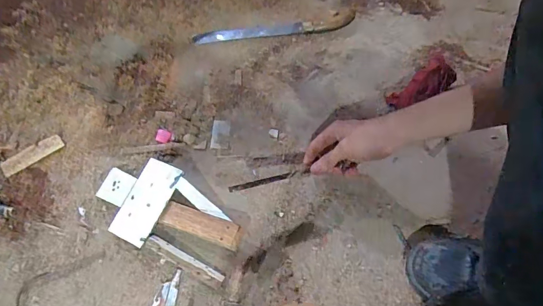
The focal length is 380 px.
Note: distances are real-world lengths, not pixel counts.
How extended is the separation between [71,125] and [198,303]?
0.369 metres

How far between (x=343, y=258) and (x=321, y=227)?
0.053m

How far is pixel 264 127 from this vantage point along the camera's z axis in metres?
0.653

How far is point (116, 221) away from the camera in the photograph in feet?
1.836

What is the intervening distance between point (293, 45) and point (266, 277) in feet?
1.409

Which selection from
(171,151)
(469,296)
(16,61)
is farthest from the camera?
(16,61)

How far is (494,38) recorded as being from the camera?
0.742 meters

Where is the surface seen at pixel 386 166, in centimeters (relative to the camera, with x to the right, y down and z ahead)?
(18.4, 2.2, 61.3)

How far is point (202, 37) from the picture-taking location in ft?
2.387

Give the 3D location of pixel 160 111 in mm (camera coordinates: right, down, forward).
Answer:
(-190, -71, 656)

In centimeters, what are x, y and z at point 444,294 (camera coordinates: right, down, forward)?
(21.9, 17.9, 48.5)

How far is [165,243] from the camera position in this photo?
547 mm

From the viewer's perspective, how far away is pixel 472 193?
0.588 meters

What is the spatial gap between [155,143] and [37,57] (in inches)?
11.92

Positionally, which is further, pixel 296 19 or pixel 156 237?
pixel 296 19

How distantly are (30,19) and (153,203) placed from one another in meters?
0.491

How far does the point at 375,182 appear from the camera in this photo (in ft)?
1.949

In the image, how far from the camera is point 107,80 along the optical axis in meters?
0.685

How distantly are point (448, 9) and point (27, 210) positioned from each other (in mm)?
845

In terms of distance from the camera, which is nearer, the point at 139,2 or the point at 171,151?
the point at 171,151

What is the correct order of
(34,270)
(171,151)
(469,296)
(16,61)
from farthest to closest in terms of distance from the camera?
(16,61)
(171,151)
(34,270)
(469,296)

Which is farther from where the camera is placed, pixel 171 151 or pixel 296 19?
pixel 296 19

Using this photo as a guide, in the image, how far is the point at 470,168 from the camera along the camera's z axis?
1.983ft
